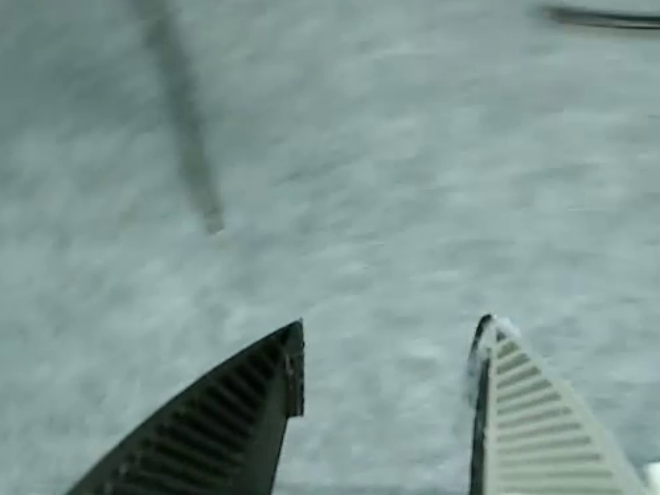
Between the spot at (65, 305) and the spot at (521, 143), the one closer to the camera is the spot at (521, 143).
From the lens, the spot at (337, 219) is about 19 centimetres away.
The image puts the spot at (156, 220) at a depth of 19 centimetres.
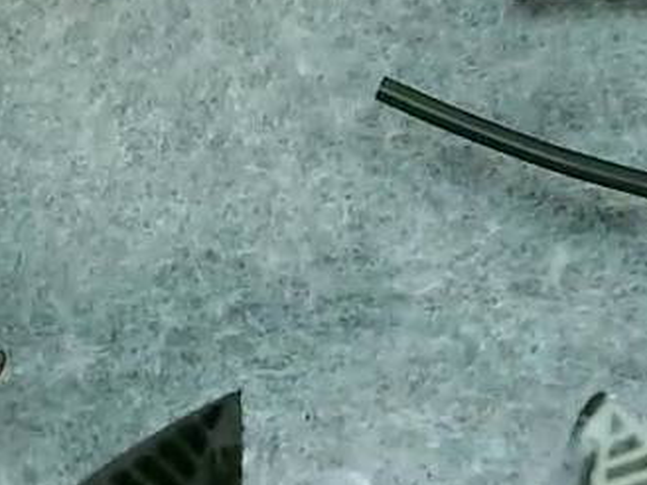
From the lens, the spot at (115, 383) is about 18 centimetres away.
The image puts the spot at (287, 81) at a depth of 18 centimetres.
